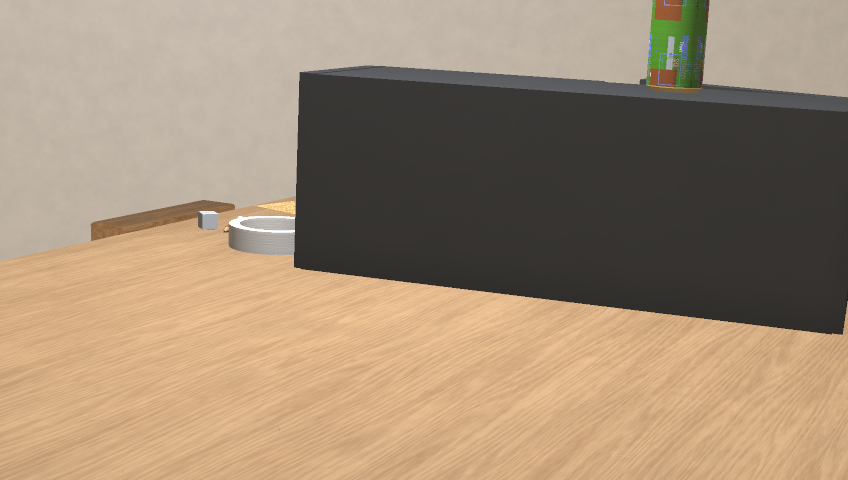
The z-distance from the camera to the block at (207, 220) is 1.48 m.
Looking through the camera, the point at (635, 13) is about 4.40 m away.
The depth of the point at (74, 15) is 4.09 m.
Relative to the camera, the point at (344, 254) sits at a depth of 1.28 m.
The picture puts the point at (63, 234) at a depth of 4.22 m.
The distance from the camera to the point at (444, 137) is 1.23 m.
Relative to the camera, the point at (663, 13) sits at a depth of 1.23 m.
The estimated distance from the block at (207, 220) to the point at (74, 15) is 2.83 m.
